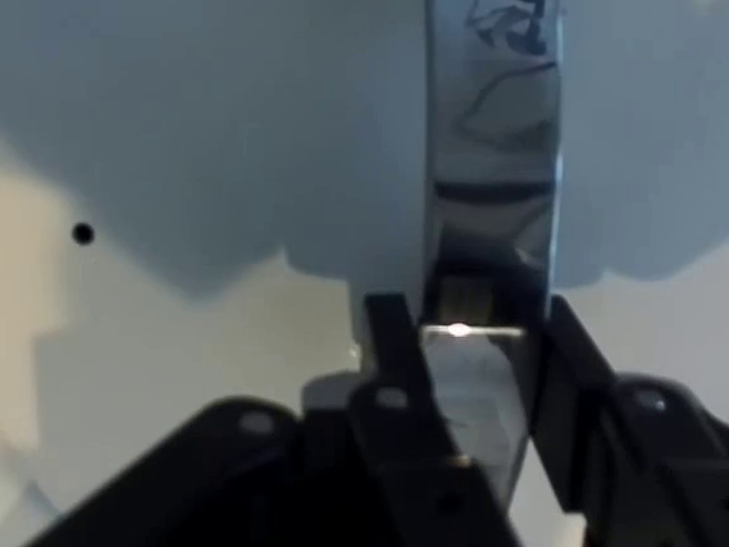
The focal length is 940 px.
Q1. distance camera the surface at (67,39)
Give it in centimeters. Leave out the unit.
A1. 16.9

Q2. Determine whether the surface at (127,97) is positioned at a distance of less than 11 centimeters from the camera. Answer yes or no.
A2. No

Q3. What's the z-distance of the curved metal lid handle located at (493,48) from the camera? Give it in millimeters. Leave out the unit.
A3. 154

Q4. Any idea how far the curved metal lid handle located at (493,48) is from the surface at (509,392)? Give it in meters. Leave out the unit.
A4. 0.057

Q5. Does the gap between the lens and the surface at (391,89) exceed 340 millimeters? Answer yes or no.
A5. No

